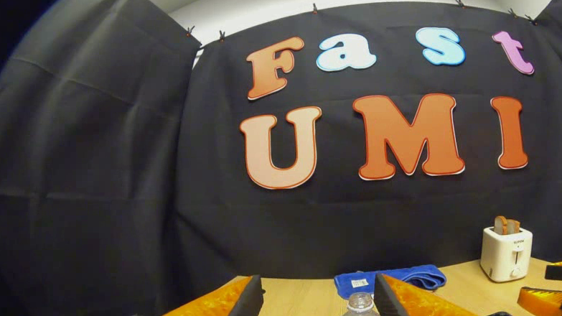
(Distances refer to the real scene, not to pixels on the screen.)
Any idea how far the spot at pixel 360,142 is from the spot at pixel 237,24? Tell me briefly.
Around 1124 millimetres, point to point.

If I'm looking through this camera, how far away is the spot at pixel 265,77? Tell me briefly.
I'd estimate 912 millimetres.

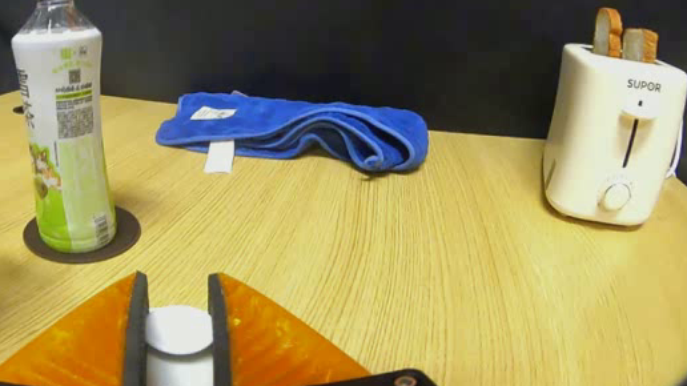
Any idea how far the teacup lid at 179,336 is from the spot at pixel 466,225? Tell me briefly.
Around 286 millimetres, point to point.

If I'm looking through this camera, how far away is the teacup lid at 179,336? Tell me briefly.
I'd estimate 118 millimetres.

